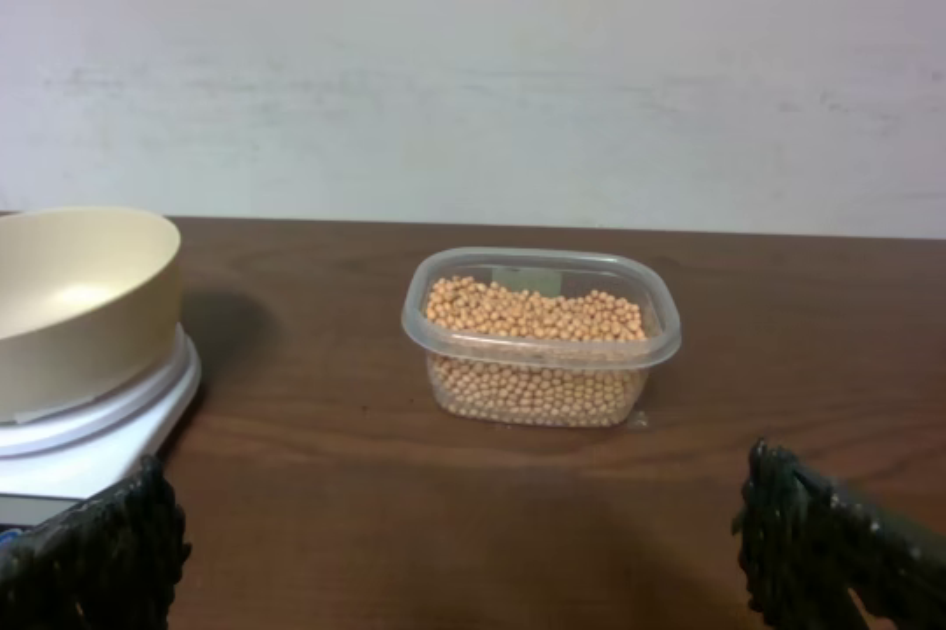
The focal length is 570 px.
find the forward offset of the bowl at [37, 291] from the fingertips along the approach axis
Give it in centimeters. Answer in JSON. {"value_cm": 27.2}
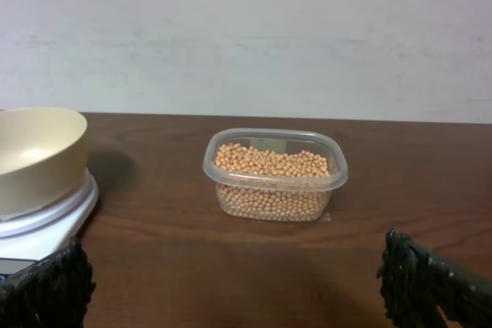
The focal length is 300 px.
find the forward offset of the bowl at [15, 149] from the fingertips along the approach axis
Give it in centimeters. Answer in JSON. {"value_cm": 27.2}
